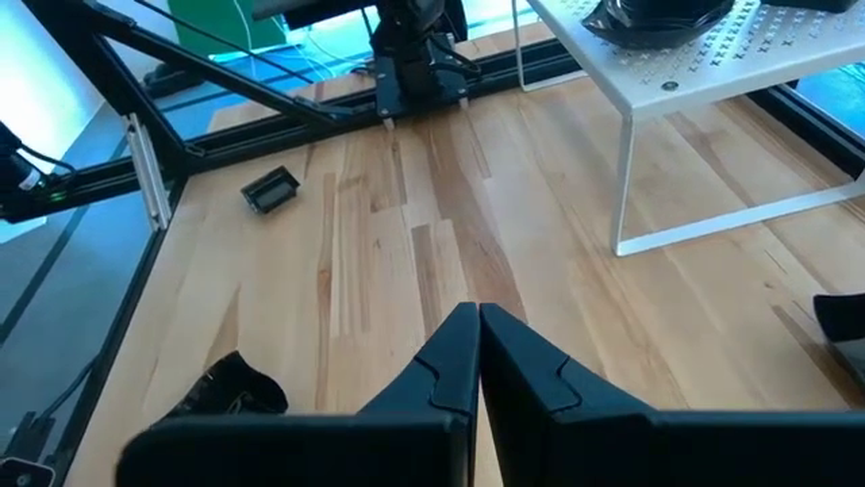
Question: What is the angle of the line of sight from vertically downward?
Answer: Roughly 43 deg

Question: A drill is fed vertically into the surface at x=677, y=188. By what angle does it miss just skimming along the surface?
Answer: Roughly 90 deg

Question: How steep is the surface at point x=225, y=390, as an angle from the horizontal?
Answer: Roughly 43 deg

